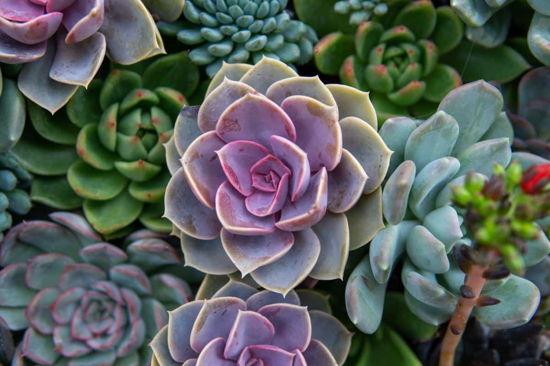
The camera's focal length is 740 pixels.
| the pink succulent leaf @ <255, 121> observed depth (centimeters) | 35 |
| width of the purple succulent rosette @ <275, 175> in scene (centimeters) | 11 |
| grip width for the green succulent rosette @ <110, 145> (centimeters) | 10 |
